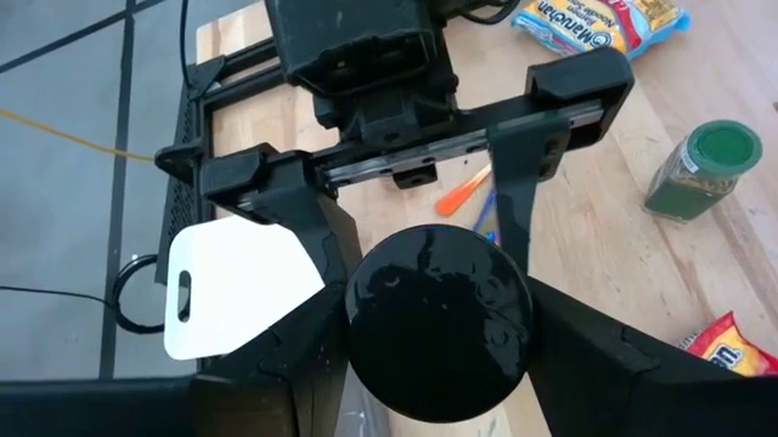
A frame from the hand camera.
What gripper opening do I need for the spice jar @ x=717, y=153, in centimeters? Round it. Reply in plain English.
The span of the spice jar @ x=717, y=153 from edge to edge is 5 centimeters.
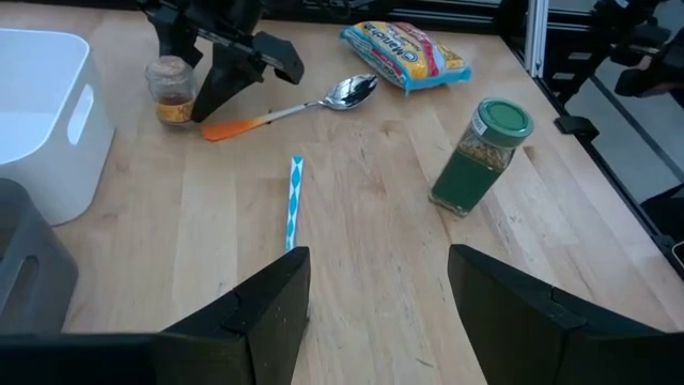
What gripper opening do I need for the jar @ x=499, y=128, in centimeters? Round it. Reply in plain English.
The span of the jar @ x=499, y=128 from edge to edge is 4 centimeters.
